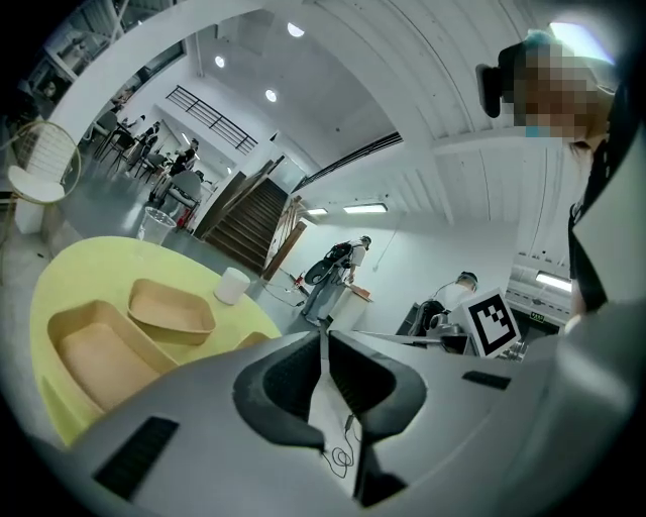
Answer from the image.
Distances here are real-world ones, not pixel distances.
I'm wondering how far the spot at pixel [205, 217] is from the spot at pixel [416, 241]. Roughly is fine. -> 341 centimetres
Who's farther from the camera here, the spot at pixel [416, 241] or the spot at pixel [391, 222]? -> the spot at pixel [391, 222]
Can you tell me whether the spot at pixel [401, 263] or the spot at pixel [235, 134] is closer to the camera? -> the spot at pixel [401, 263]
